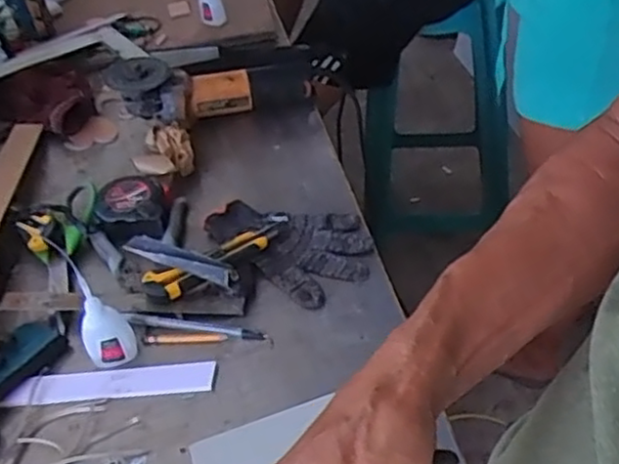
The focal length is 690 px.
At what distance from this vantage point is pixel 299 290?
2.409 feet

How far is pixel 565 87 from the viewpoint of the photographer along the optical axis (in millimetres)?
960

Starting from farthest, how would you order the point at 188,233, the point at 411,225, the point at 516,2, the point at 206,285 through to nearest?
1. the point at 411,225
2. the point at 516,2
3. the point at 188,233
4. the point at 206,285

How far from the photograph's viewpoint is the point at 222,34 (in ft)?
3.875

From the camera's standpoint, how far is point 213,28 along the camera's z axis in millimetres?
1197

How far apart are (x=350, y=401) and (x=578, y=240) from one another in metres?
0.160

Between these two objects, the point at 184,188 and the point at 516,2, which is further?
the point at 516,2

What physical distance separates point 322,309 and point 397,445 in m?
0.437

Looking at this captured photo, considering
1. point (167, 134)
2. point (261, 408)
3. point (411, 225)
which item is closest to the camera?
point (261, 408)

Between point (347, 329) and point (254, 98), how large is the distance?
0.423m

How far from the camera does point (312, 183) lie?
2.854ft

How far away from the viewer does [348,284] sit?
0.735m

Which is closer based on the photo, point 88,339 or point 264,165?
point 88,339

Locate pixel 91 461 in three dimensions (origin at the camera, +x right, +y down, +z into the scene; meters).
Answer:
(-0.188, 0.199, 0.607)

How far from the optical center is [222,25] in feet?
3.938

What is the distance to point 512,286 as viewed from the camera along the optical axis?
1.133 feet

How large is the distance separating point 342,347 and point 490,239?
0.332 m

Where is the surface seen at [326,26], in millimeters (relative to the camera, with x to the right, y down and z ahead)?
(31, -375, 1267)

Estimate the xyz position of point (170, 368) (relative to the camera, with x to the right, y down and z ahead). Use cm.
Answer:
(-13.3, 13.2, 67.4)

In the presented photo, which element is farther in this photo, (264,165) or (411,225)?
(411,225)

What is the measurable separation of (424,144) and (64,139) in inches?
44.60

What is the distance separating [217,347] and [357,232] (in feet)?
0.685

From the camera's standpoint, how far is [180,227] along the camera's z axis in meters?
0.821
